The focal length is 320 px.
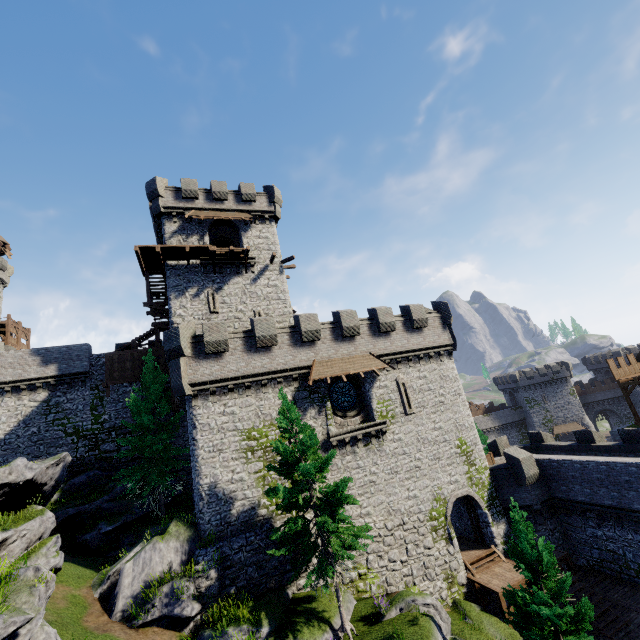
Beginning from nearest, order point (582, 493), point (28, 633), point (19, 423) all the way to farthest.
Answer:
point (28, 633)
point (582, 493)
point (19, 423)

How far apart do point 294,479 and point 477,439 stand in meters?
14.6

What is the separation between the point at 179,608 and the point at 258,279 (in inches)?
845

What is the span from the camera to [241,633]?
13.0 metres

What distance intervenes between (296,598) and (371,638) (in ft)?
12.7

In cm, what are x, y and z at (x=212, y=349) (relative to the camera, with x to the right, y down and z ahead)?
(-630, 173, 1875)

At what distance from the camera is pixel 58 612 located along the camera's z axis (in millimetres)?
13438

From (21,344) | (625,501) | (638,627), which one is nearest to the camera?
(638,627)

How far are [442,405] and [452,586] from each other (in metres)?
10.6

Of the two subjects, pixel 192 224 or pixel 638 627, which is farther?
pixel 192 224

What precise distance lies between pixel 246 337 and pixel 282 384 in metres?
3.71

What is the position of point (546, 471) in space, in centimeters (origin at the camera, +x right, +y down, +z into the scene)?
(1605, 1073, 2267)

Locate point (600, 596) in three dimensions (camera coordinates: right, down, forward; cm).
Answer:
(1515, 1493, 1728)

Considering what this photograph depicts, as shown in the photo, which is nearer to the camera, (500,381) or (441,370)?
(441,370)

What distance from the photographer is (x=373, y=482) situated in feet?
65.6

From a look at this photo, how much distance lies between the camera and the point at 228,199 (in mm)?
29078

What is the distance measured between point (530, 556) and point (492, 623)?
7.04 meters

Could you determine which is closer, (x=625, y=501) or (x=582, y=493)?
(x=625, y=501)

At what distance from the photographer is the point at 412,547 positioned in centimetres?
1908

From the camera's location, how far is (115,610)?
45.7 ft

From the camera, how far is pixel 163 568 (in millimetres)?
15102

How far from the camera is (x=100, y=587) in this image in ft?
51.3

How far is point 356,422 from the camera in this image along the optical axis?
69.9 ft
